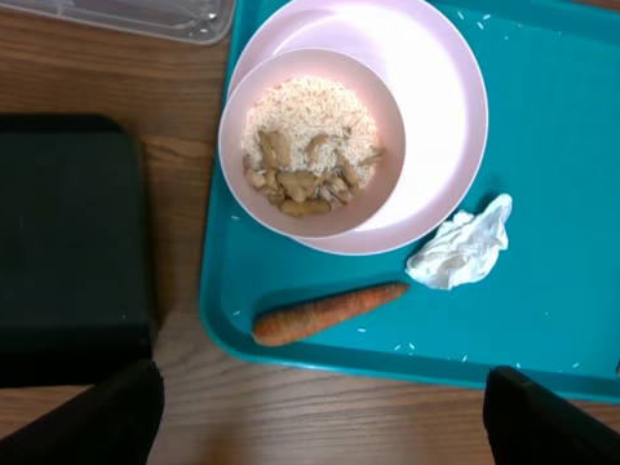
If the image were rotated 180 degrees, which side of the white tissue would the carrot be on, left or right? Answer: right
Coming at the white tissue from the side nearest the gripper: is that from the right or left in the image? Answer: left
